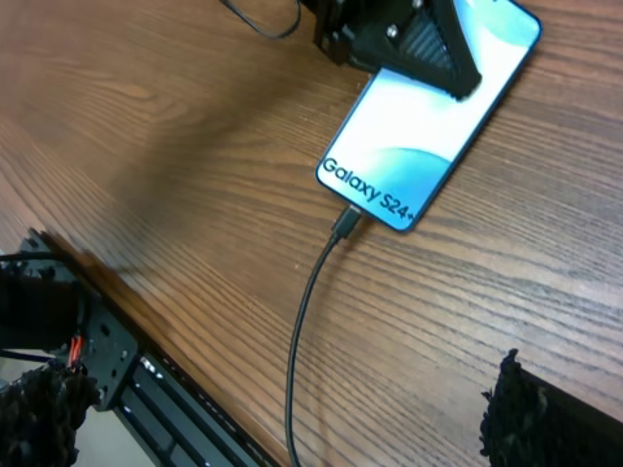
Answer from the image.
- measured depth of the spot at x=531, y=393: 8.2 cm
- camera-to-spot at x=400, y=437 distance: 25.9 cm
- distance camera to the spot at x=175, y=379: 32.3 cm
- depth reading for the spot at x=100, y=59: 53.4 cm
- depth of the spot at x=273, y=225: 34.1 cm
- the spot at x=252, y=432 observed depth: 30.1 cm
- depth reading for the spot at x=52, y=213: 49.0 cm
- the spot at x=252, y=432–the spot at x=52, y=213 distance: 36.9 cm
